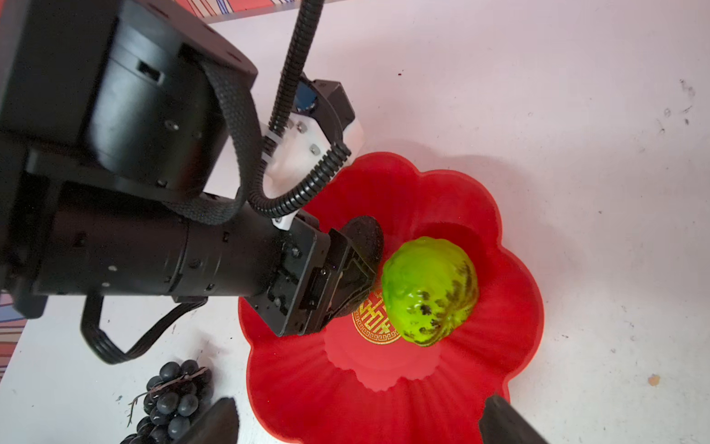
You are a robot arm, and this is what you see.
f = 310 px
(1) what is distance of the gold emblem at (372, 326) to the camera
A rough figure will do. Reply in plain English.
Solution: 29 cm or so.
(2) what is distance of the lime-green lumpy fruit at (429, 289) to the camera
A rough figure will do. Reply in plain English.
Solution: 21 cm or so.
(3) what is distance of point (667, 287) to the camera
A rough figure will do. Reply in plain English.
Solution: 22 cm or so.
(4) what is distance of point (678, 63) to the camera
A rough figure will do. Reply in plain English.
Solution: 27 cm or so.
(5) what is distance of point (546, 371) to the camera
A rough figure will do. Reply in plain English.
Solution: 23 cm or so.
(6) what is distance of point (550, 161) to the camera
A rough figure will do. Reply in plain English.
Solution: 28 cm or so.
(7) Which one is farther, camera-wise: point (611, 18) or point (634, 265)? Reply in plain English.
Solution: I'd go with point (611, 18).
